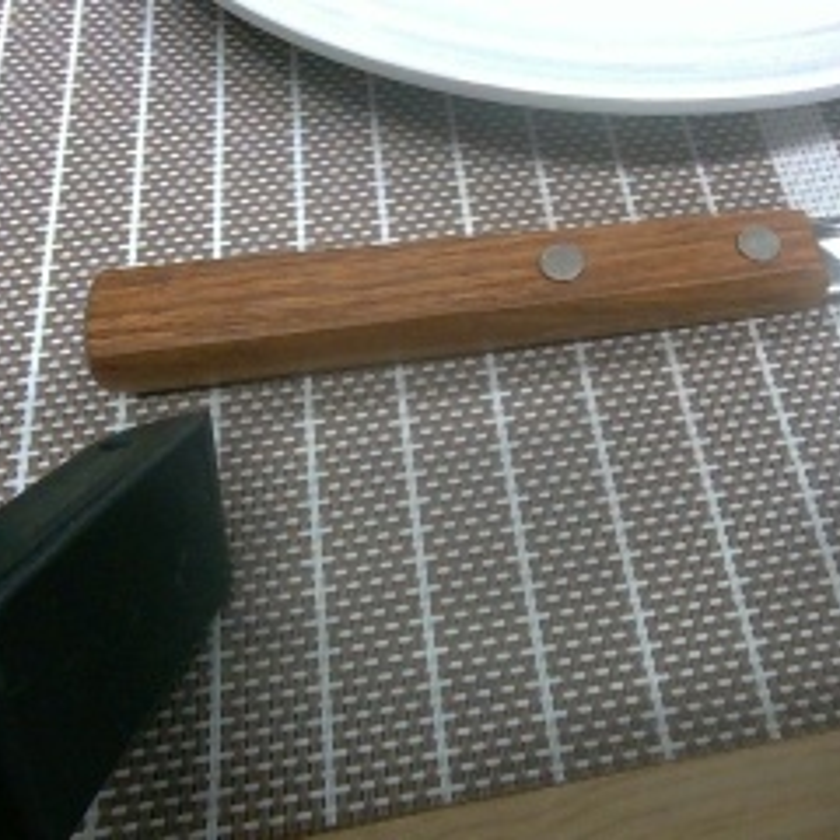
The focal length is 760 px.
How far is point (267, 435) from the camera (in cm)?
10.3
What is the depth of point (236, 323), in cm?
9.6
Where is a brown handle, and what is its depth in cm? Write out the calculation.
Position in the image: (260, 316)
Opposite edges: (90, 334), (821, 261)
Span in pixels = sqrt((821 - 90)^2 + (334 - 261)^2) = 735 px
Actual span ≈ 9.5 cm
Depth = focal length * actual span / span in pixels = 760 * 9.5 / 735 = 9.8 cm
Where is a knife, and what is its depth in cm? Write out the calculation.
Position in the image: (208, 323)
Opposite edges: (670, 219), (681, 323)
Span in pixels = sqrt((681 - 670)^2 + (323 - 219)^2) = 105 px
Actual span ≈ 1.4 cm
Depth = focal length * actual span / span in pixels = 760 * 1.4 / 105 = 10.1 cm
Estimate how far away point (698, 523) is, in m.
0.10
